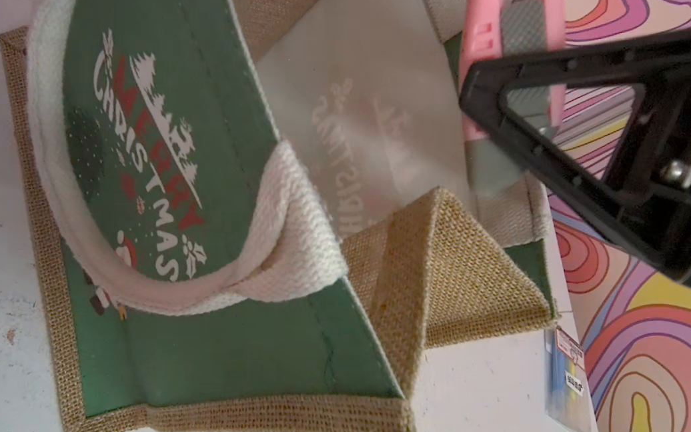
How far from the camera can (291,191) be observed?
0.373 ft

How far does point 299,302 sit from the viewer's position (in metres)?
0.133

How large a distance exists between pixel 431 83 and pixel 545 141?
0.447 feet

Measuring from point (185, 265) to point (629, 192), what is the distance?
6.05 inches

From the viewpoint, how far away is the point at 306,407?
5.42 inches

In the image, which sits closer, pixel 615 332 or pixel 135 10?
pixel 135 10

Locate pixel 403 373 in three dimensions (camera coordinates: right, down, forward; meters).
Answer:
(0.017, 0.044, 0.130)

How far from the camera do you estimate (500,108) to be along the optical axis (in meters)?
0.161

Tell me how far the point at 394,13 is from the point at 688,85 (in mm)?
188

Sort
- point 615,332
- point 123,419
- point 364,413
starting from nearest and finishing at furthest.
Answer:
1. point 364,413
2. point 123,419
3. point 615,332

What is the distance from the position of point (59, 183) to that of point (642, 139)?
0.735ft

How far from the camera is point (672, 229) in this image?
0.136 metres

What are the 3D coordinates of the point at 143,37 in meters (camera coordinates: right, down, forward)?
(-0.071, -0.058, 0.161)

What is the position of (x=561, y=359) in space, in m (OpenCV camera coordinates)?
(0.322, 0.204, 0.666)

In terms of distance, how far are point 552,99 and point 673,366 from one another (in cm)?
75.5

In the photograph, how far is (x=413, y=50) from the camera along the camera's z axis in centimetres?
28.8

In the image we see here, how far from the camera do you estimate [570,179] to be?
0.157 metres

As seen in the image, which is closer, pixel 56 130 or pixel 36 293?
pixel 56 130

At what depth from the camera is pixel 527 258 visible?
0.227 meters

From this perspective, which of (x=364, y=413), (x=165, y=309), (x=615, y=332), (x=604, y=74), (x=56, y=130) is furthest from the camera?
(x=615, y=332)

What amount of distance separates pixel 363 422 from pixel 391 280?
0.054m

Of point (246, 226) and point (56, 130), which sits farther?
point (56, 130)

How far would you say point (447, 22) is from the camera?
273 mm
